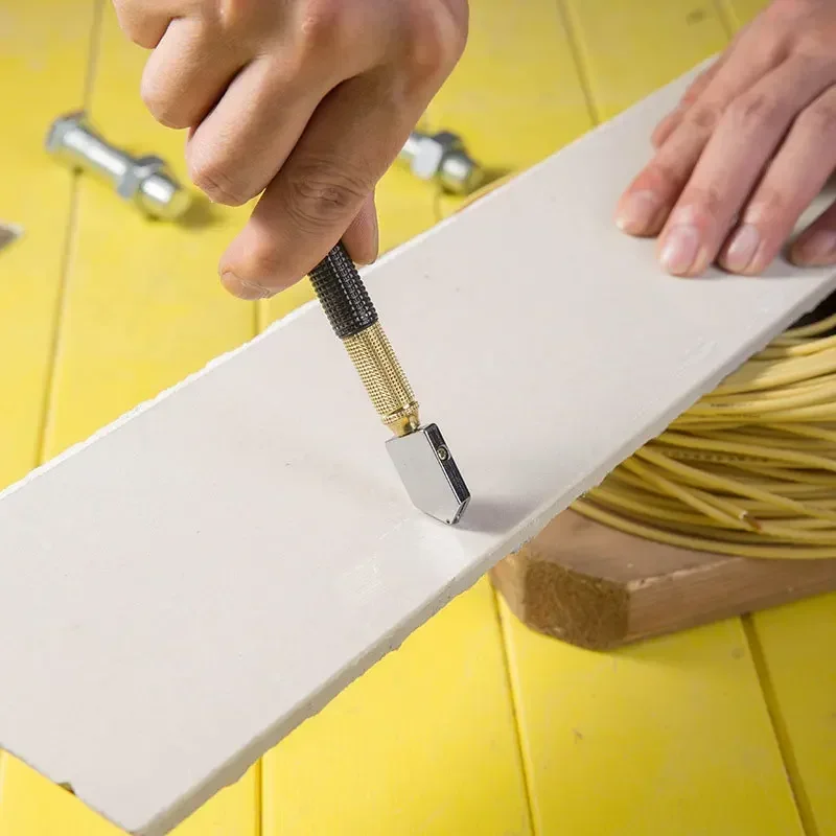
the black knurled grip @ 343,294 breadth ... 12 mm
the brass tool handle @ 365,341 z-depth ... 432 mm
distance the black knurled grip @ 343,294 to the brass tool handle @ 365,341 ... 14 mm
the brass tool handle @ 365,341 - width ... 10 mm
